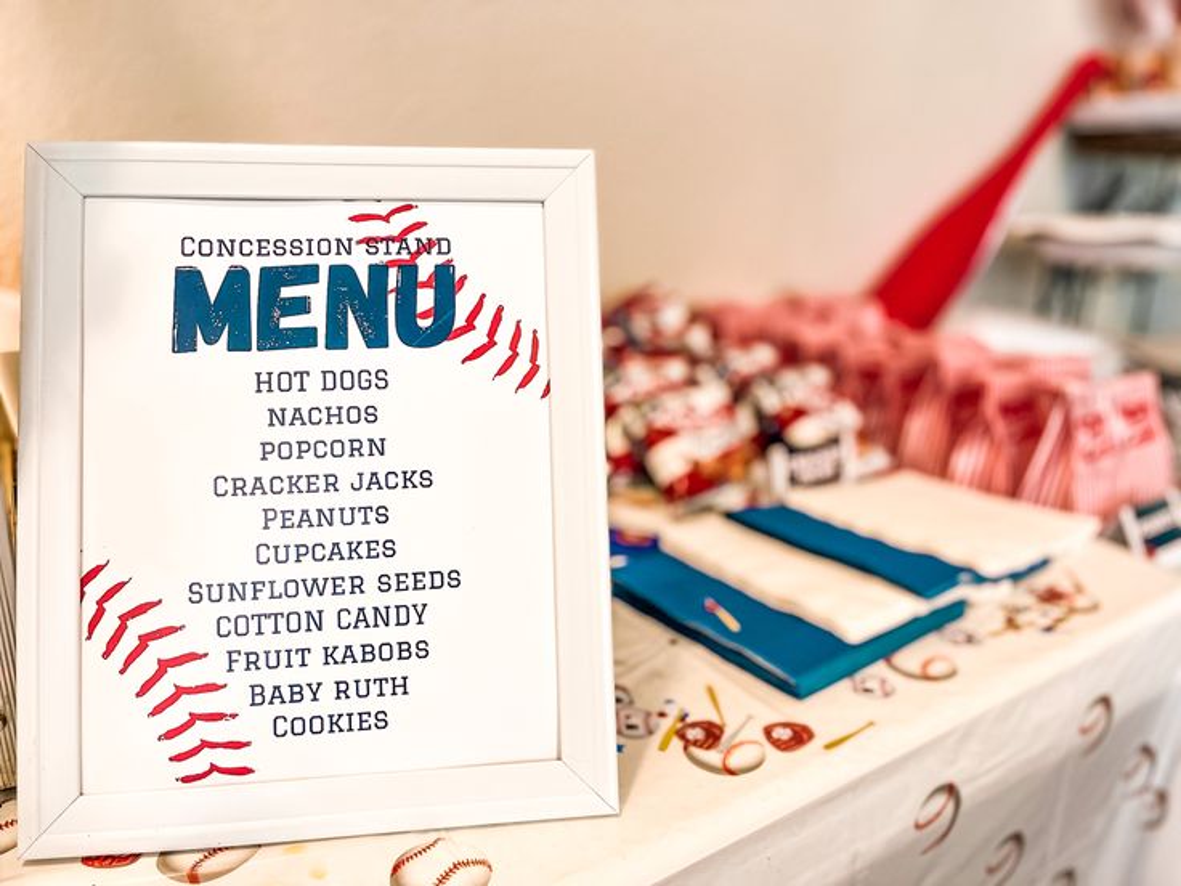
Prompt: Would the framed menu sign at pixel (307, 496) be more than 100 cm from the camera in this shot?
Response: no

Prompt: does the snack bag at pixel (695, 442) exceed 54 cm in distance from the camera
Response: yes

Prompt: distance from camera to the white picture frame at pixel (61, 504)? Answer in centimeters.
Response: About 60.0 cm from the camera.

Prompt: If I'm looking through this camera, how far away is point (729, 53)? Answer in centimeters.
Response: It's 103.9 cm away.

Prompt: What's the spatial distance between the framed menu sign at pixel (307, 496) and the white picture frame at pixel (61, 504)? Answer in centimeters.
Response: Best guess: 10.8 cm.

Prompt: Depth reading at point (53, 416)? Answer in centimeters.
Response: Roughly 60.0 cm from the viewpoint.

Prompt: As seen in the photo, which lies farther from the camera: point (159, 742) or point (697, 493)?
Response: Point (697, 493) is further.

